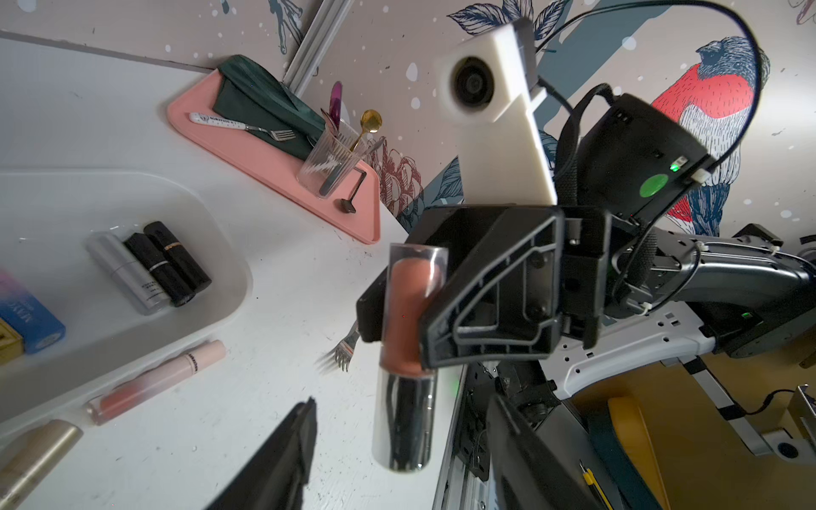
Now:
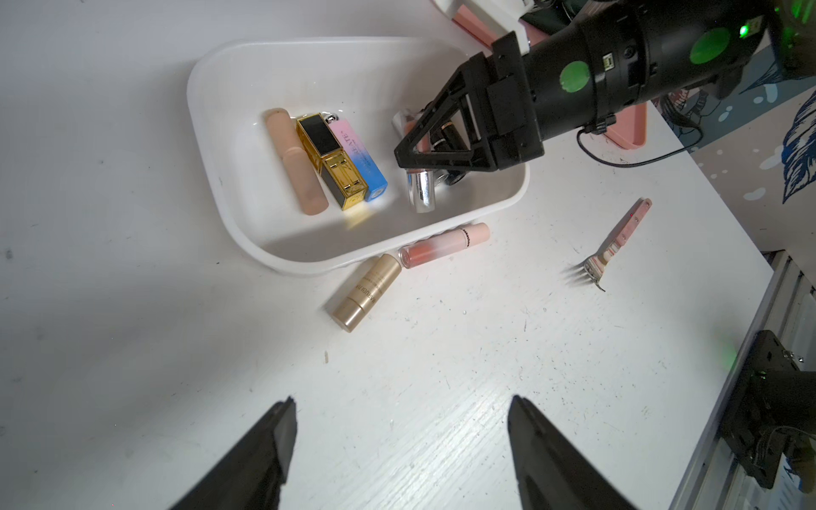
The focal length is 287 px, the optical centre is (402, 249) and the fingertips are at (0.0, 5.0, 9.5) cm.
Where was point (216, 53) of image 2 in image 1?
out of view
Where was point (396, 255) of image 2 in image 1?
[77, 414]
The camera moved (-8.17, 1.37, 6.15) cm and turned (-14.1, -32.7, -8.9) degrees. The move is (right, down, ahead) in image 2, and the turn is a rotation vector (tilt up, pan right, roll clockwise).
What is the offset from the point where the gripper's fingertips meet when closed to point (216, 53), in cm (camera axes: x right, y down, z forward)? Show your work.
Match in image 1: out of view, so can't triangulate
Estimated depth ≈ 19.3 cm
Right of the camera ≈ -12.5 cm
Down from the camera ≈ -12.3 cm
Offset = (right, down, depth) − fingertips = (-12.5, -12.3, 19.3) − (0.0, 5.0, 9.5) = (-12.5, -17.3, 9.8) cm
Would the fingertips close on that exact spot? no
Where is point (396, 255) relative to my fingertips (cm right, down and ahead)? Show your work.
Match in image 1: (77, 414)
Lens distortion: small
Corrected for the turn = (77, 414) rotated by (14.1, 32.7, 8.9) degrees = (322, 272)
Parallax in x = 322 − 396 = -74 px
Pixels from centre = 322 − 402 = -80 px
Depth = (focal length × move right − pixels from centre × move ahead) / parallax = (287 × (-8.17) − (-80) × 6.15) / (-74) = (-2344.79 − (-492)) / (-74) = -1852.79 / (-74) = 25.0 cm
Right of the camera = (x − centre x) × depth / focal length = (396 − 402) × 25.0 / 287 = -0.5 cm
Down from the camera = (y − centre y) × depth / focal length = (255 − 249) × 25.0 / 287 = 0.5 cm
Offset = (right, down, depth) − fingertips = (-0.5, 0.5, 25.0) − (0.0, 5.0, 9.5) = (-0.5, -4.5, 15.5) cm
Would the fingertips close on that exact spot? no
